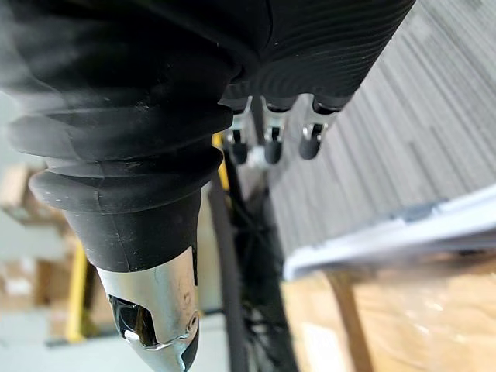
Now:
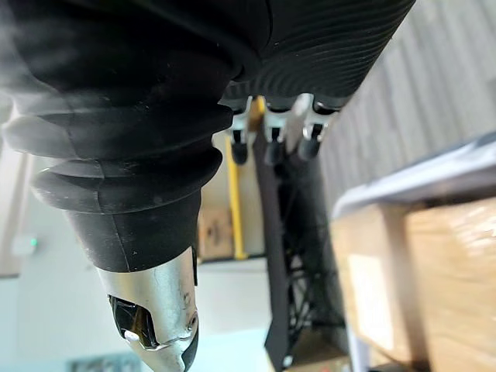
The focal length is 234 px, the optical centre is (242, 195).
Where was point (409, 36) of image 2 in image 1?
hidden
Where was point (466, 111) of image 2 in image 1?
[392, 167]
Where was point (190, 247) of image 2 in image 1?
on the gripper
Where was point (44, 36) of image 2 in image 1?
on the gripper
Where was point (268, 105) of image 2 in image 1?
on the gripper
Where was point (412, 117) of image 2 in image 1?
[349, 171]
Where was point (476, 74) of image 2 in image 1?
[397, 137]
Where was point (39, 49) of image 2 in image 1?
on the gripper
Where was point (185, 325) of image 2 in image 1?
on the gripper
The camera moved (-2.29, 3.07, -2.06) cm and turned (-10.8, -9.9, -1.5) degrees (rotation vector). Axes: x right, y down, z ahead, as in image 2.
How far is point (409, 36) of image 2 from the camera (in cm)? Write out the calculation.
Match in image 1: hidden, so can't triangulate
Depth by eye: about 77.5 cm
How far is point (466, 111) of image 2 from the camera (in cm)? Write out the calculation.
Match in image 1: (392, 167)
Lens distortion: small
With the camera's turn undone = (392, 167) rotated by (10.8, 9.9, 1.5) degrees = (467, 118)
Disparity in y = 118 - 111 = 7 px, too small to triangulate
Depth by eye: about 63.2 cm
